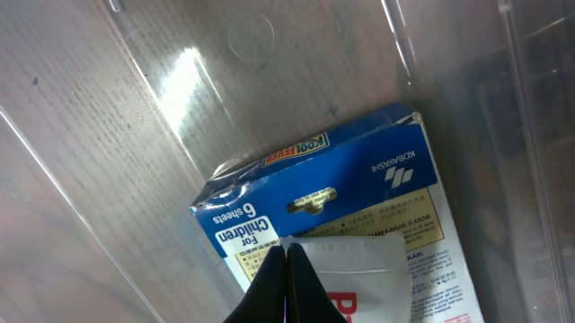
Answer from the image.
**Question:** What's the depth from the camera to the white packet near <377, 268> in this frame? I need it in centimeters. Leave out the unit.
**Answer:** 11.6

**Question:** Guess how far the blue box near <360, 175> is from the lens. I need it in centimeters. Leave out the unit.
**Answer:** 11.7

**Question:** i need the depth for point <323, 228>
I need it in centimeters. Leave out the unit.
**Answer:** 12.6

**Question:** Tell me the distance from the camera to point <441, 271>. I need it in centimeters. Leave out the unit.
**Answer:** 13.0

